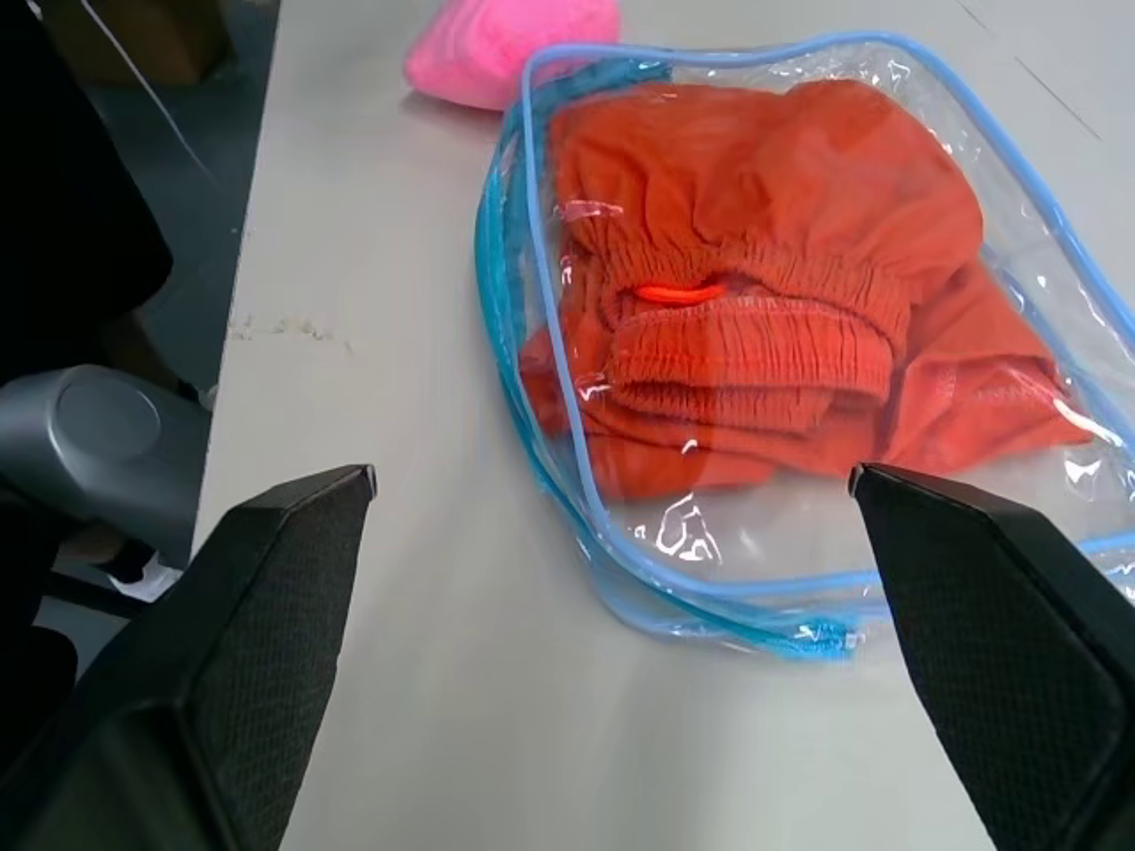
<question>I need the width of the cloth at 782,302. Reply in plain English.</question>
<answer>About 5.9 inches across.</answer>
<question>What is the distance between the camera and the pink toy at 467,61? Reply in plain English.</question>
<answer>I'd say 11.8 inches.</answer>
<question>How far apart, point to point, are the pink toy at 467,61 and the cloth at 782,302? Reply in plain English.</question>
<answer>Best guess: 7.0 inches.</answer>
<question>In this picture, how far from the camera is the cloth at 782,302? Reply in plain English.</question>
<answer>I'd estimate 8.8 inches.</answer>
